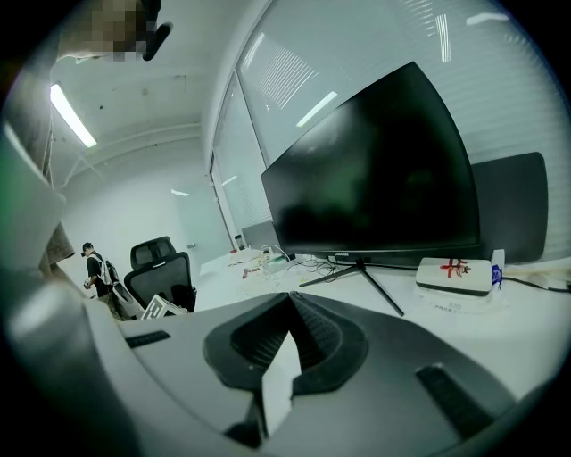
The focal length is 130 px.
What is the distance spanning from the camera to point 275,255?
3.206 ft

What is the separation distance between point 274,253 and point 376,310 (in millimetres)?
823

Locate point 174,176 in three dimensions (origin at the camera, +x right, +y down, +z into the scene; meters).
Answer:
(-2.411, -1.098, 2.256)

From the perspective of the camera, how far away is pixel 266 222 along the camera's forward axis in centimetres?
94.2

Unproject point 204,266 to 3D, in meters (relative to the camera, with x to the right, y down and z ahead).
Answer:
(-0.936, 0.430, 1.344)

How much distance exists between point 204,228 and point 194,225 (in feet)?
0.699

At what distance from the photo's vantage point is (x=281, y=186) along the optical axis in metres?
0.481

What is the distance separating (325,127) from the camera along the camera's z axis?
28.3 centimetres

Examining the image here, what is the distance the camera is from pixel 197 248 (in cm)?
246.4

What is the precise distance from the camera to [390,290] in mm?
276

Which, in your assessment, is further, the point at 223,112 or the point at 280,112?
the point at 223,112

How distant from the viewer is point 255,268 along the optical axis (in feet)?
2.664

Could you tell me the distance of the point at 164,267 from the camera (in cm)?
74.1

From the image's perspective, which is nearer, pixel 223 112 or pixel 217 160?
pixel 223 112

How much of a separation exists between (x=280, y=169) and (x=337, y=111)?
0.868ft

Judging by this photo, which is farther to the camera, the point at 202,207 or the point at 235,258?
the point at 202,207

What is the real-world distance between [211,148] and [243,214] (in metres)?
1.372

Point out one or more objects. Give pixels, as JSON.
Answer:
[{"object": "flat white box", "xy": [453, 275]}]
